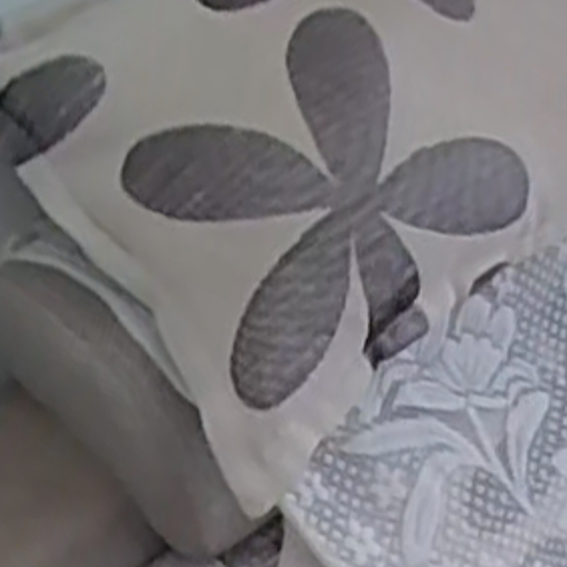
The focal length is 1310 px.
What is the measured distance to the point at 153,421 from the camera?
0.839 meters

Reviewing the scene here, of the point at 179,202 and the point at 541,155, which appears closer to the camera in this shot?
the point at 179,202

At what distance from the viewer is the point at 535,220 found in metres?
0.929

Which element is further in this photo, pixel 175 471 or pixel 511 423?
pixel 511 423

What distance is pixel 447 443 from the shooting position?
97.5cm

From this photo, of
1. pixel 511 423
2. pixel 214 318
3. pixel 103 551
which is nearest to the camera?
pixel 214 318

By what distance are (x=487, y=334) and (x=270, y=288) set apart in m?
0.266

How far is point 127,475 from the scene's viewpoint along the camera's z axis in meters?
0.896

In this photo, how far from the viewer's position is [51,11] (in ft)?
3.011

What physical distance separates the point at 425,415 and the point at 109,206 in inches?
11.20

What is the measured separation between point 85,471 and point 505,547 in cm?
32.5

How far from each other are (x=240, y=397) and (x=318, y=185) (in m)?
0.140

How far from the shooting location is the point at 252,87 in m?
0.852

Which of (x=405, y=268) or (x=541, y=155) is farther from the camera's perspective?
(x=541, y=155)

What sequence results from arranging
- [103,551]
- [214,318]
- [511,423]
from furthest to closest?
[511,423] > [103,551] > [214,318]

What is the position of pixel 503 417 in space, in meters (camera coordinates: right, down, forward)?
(0.172, 0.105, 1.010)

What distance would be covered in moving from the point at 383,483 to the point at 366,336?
0.155 meters

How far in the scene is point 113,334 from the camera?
0.860 metres

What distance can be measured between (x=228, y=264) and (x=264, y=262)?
0.87 inches

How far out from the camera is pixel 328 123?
2.700ft

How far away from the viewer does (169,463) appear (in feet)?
2.771

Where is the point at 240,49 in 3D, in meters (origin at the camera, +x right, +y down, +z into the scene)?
(-0.028, -0.154, 0.867)

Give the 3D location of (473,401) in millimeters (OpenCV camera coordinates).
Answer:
(146, 91, 997)
